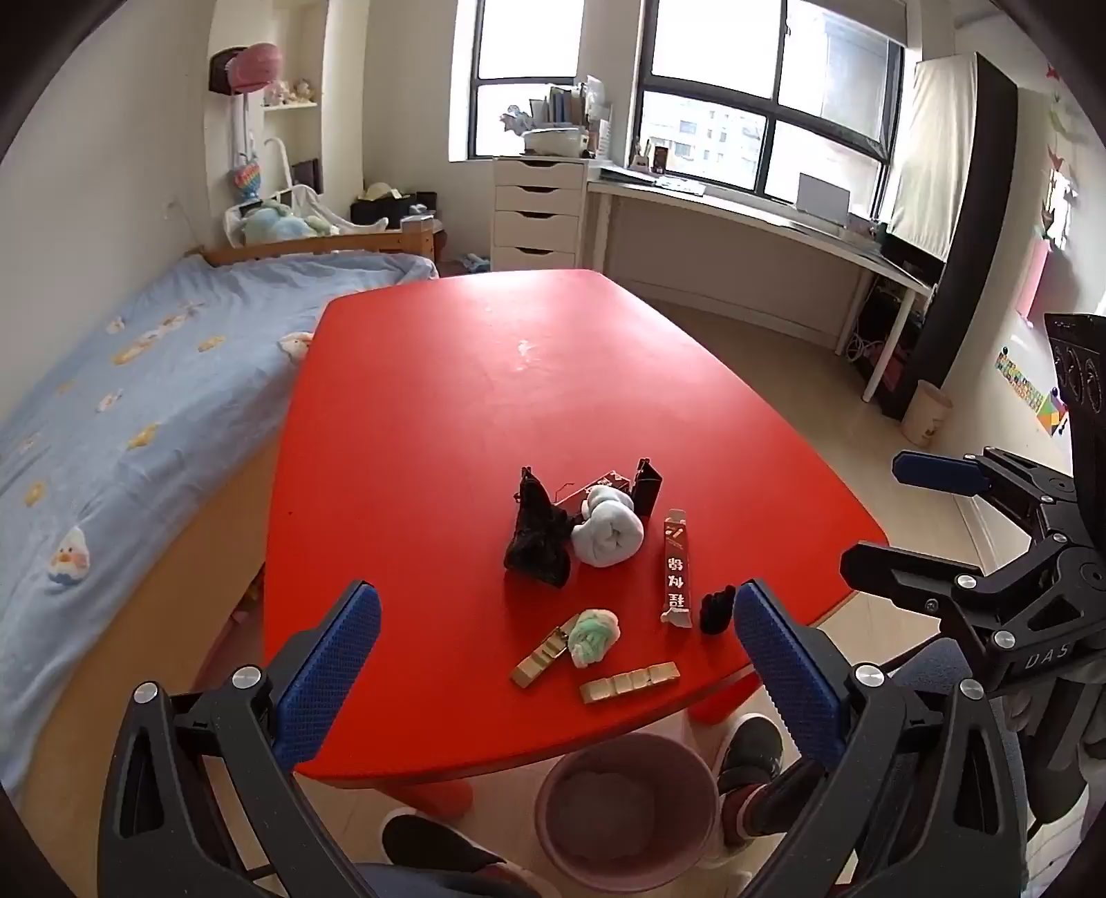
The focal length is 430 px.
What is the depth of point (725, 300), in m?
1.91
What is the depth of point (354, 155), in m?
1.55
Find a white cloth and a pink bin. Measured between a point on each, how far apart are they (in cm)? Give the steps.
White cloth: at (608, 535), depth ≈ 26.5 cm
Pink bin: at (662, 765), depth ≈ 44.6 cm
Difference in the image plane ≈ 36.3 cm
Depth difference = 44.6 - 26.5 = 18.1 cm
Total distance = √(difference in the image plane² + depth difference²) = √(36.3² + 18.1²) = 40.6 cm
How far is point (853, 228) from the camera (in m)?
1.43
